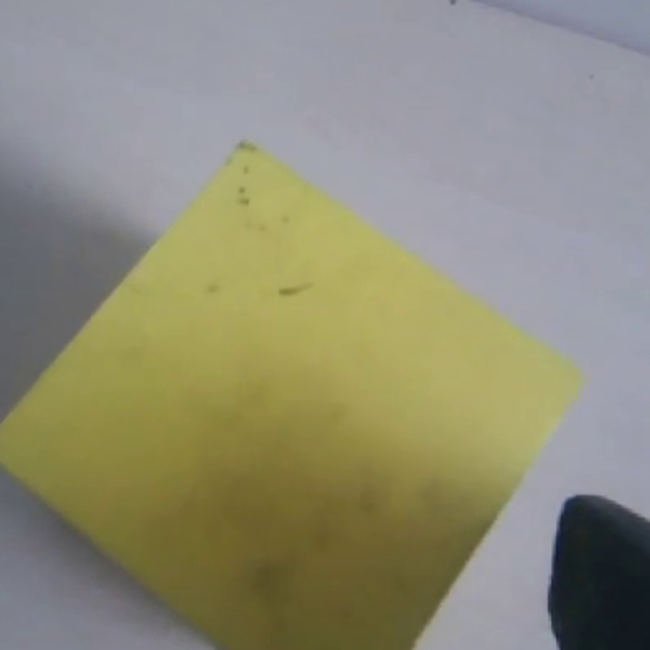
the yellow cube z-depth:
4.2 inches.
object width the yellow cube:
2.3 inches.
